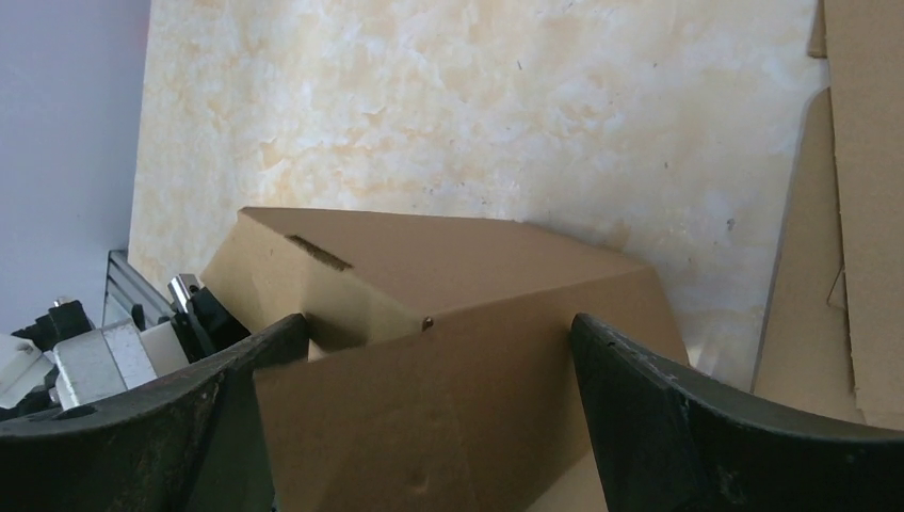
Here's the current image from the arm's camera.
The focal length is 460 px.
sideways offset of the cardboard near 865,26 from fingertips: right by 0.174 metres
fingertips to the cardboard near 865,26 along approach axis: 0.113 metres
